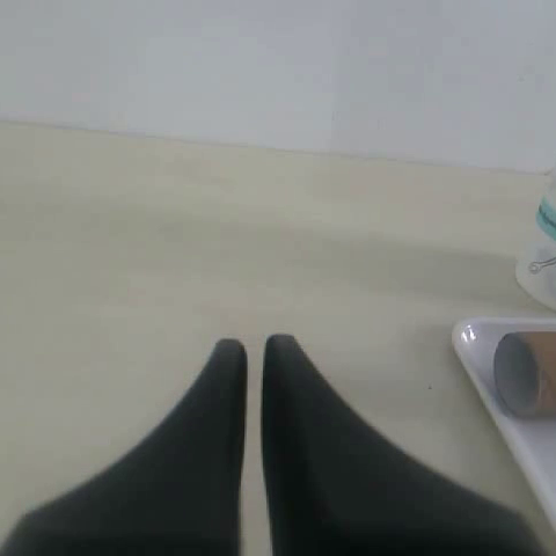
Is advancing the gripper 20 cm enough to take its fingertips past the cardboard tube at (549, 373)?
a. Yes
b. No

a. Yes

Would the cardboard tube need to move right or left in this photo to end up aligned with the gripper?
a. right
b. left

b. left

